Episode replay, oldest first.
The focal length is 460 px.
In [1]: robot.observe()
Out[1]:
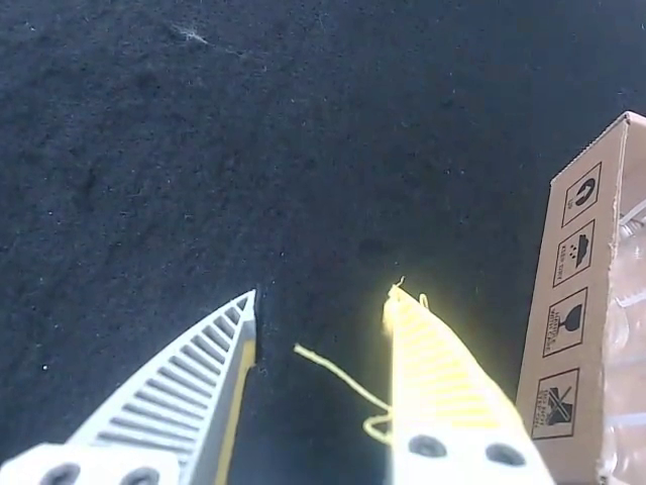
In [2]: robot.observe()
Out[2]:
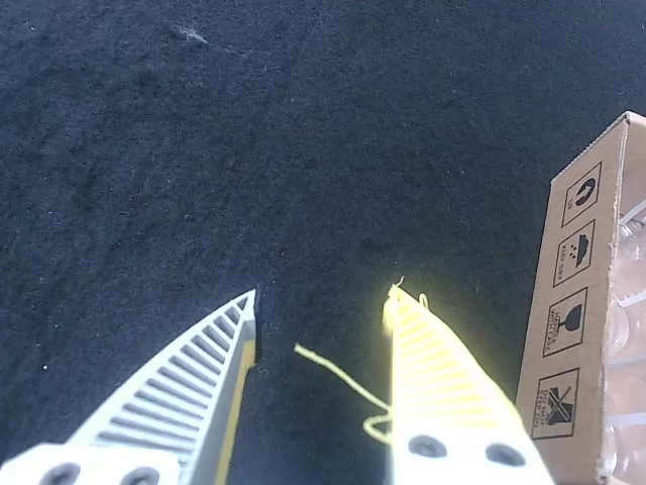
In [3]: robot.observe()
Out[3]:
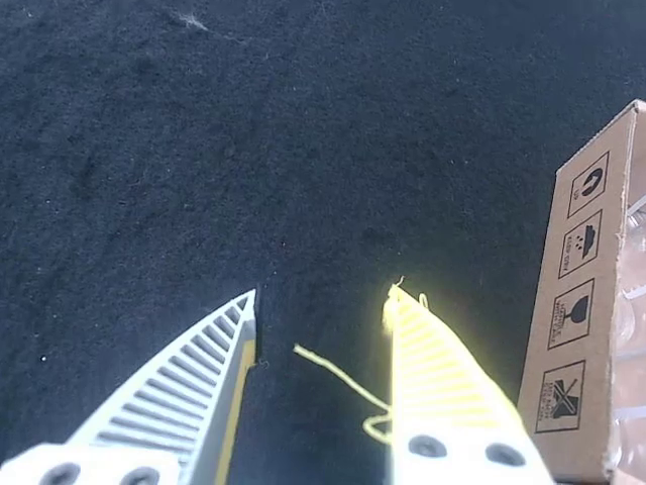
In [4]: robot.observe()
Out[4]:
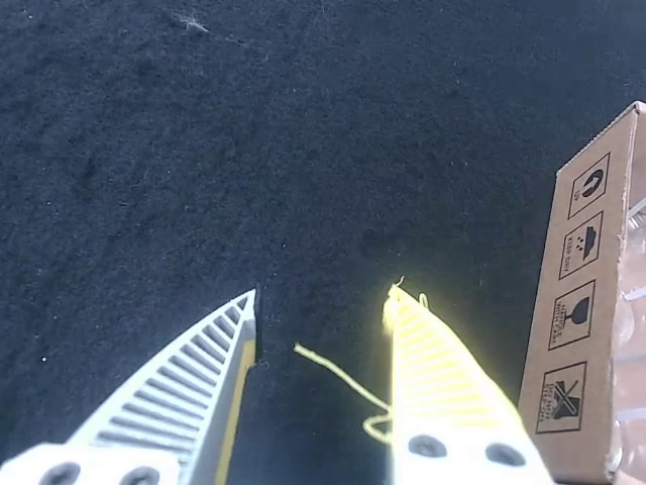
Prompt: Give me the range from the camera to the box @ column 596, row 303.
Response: 16.2 centimetres.

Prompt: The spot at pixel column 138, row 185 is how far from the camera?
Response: 19.6 centimetres.

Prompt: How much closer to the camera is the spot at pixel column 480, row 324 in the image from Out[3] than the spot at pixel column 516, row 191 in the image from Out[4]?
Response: 3.5 centimetres.

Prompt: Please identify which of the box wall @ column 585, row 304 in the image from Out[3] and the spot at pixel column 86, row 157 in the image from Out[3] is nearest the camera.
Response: The box wall @ column 585, row 304 in the image from Out[3].

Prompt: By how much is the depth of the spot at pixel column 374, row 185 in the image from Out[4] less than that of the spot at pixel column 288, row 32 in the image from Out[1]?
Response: 4.3 centimetres.

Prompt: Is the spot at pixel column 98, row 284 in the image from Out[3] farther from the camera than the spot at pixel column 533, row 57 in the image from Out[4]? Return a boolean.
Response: False

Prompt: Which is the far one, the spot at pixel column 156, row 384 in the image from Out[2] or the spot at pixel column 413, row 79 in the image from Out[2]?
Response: The spot at pixel column 413, row 79 in the image from Out[2].

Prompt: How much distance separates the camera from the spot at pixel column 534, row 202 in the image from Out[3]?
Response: 22.7 centimetres.

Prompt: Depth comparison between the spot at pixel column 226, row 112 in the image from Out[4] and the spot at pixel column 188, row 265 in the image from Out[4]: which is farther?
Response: The spot at pixel column 226, row 112 in the image from Out[4].

